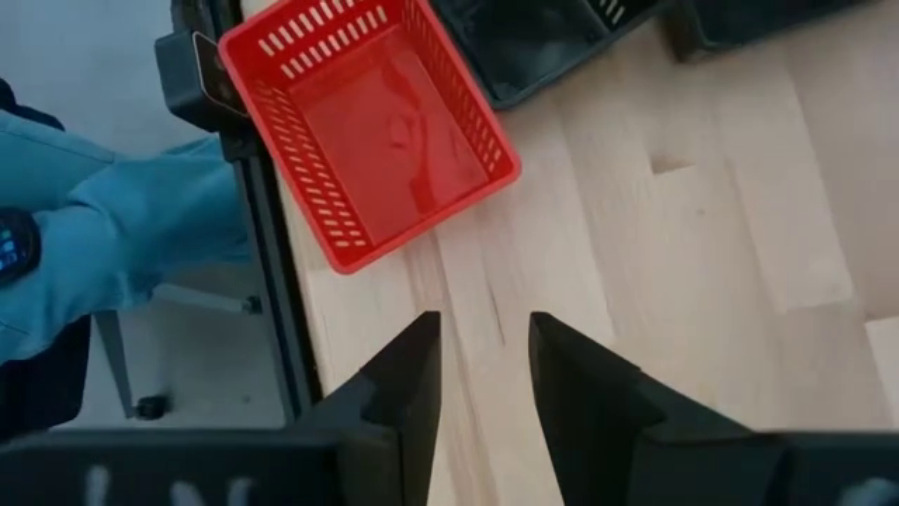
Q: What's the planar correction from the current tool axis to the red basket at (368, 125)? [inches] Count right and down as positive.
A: [-2.5, -1.1]
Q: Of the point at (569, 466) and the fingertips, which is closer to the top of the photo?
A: the fingertips
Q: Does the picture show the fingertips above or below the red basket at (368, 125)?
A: below
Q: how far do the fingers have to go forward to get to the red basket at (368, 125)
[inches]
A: 8.6
